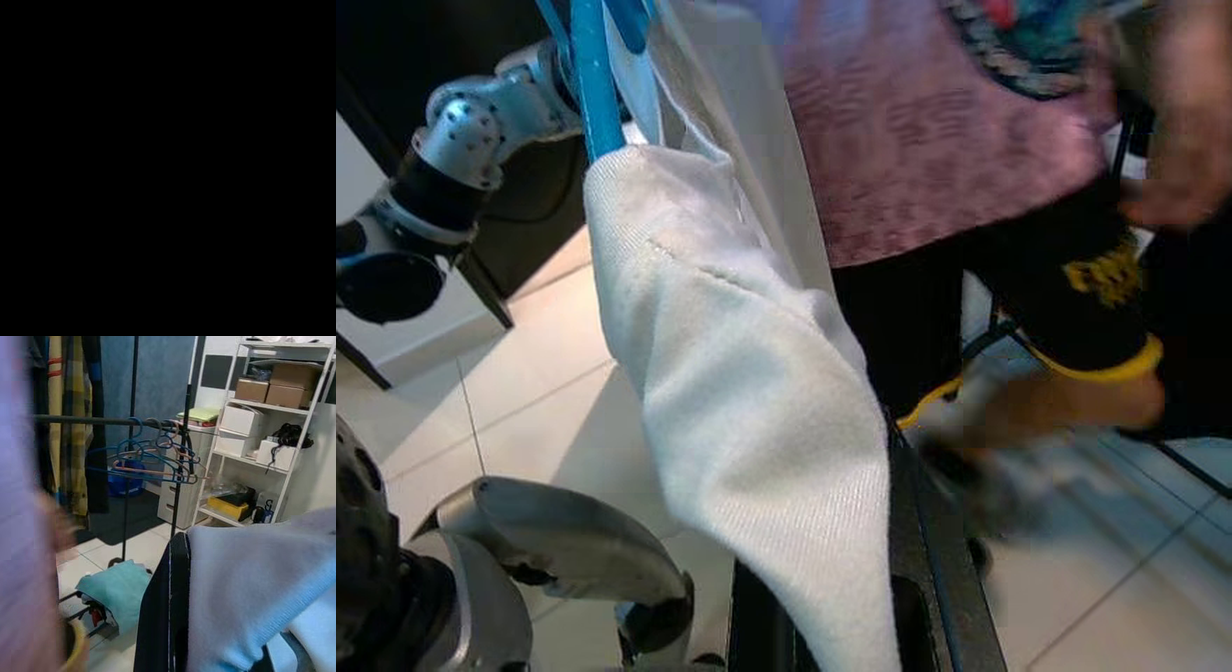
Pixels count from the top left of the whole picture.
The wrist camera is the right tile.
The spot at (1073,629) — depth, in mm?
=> Looks like 854 mm.
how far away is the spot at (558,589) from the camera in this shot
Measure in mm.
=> About 559 mm from the camera.
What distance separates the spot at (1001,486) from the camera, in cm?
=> Its depth is about 100.9 cm.
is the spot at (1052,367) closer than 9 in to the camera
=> nope
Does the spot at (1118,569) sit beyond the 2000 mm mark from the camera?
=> nope
